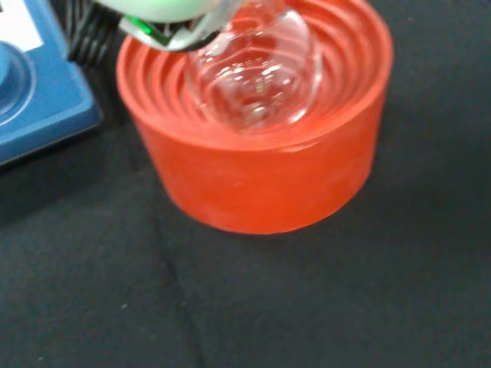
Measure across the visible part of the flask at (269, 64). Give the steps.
Physical size ≈ 4.5 cm
Endpoints: (215, 118), (308, 27)
Size in pixels = √((308 − 215)² + (118 − 27)²) = 130 px
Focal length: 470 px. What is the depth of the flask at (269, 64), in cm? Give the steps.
Distance = focal length × physical size ÷ size in pixels = 470 × 4.5 ÷ 130 = 16.3 cm
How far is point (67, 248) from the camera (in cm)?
18.0
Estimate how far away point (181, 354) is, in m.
0.15
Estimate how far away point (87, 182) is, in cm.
19.8
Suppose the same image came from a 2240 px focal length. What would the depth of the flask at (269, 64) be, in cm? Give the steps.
Distance = focal length × physical size ÷ size in pixels = 2240 × 4.5 ÷ 130 = 77.5 cm
